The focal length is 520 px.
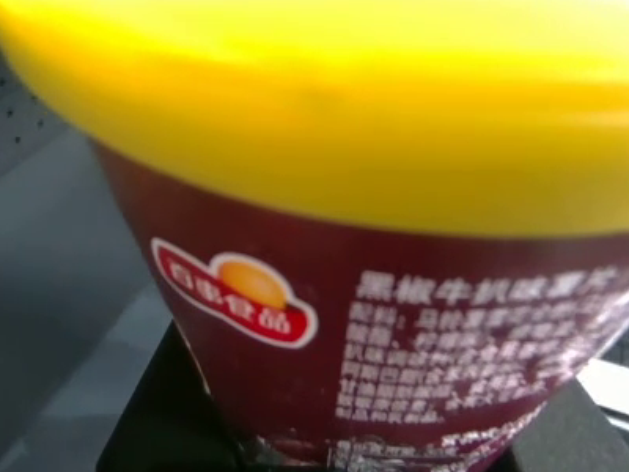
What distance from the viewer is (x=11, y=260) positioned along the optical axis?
0.328m

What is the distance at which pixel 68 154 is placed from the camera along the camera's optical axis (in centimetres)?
40.5

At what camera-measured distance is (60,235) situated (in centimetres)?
35.0

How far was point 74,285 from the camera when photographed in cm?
32.5

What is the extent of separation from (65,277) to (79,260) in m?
0.016

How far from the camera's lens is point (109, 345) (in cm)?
30.2

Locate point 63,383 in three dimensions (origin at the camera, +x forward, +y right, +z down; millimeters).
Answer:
(280, -141, 82)

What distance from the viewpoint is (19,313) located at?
0.303 m

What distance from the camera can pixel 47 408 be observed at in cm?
26.9

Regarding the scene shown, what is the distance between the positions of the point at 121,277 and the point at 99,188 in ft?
0.292

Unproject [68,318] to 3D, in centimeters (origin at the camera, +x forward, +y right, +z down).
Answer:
(30.7, -15.1, 5.1)

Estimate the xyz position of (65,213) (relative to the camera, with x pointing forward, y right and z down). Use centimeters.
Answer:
(36.4, -18.0, -1.6)

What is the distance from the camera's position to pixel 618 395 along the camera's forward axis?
51.5cm

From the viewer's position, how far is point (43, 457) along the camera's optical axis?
0.252m

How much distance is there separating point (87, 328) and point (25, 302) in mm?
42
